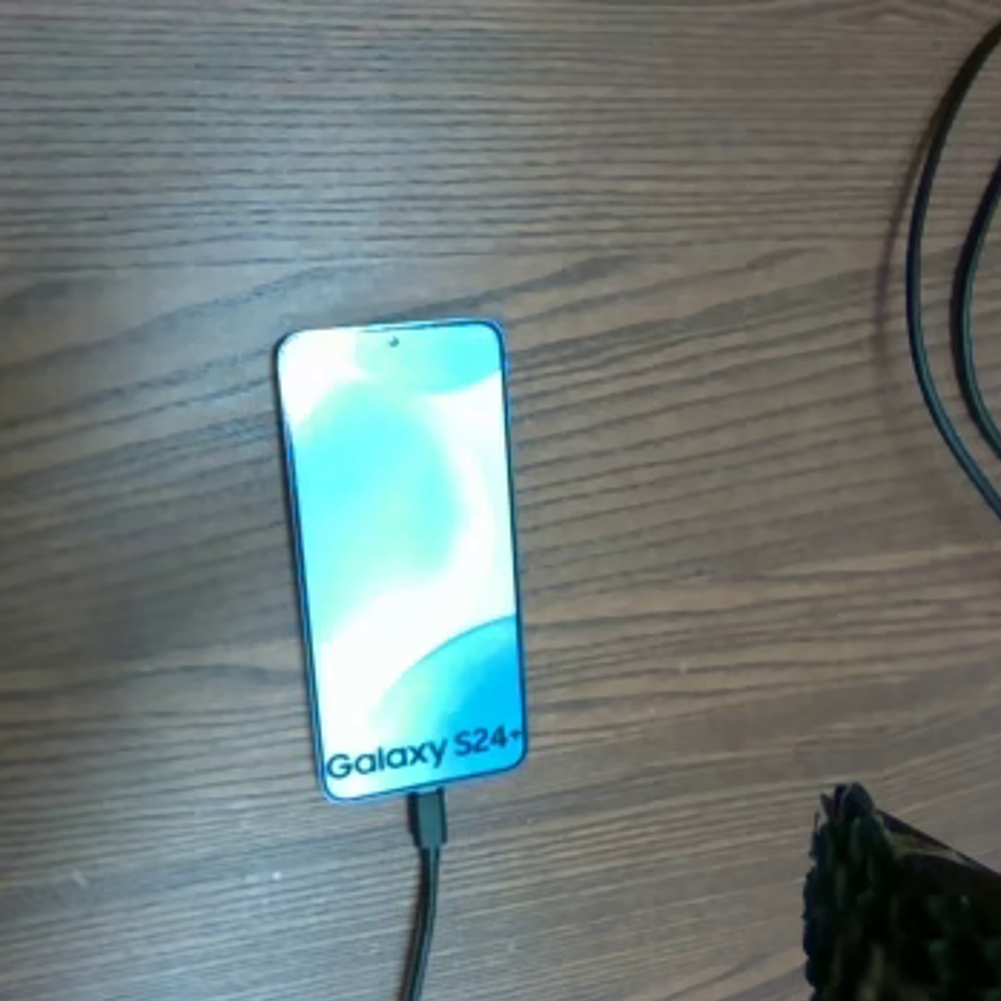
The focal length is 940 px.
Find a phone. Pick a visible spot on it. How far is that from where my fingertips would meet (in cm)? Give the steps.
Where the fingertips would meet: pixel (371, 847), depth ~ 9.5 cm
Phone: pixel (388, 388), depth ~ 30.0 cm
Ahead = object depth - fingertip depth = 30.0 - 9.5 = 20.5 cm
Right of the fingertips ~ 0.3 cm
Down from the fingertips ~ -7.5 cm
Total distance = sqrt(ahead**2 + right**2 + down**2) = sqrt(20.5**2 + 0.3**2 + (-7.5)**2) = 21.8 cm
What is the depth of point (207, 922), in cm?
32.1
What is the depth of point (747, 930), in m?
0.38
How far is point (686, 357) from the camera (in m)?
0.34
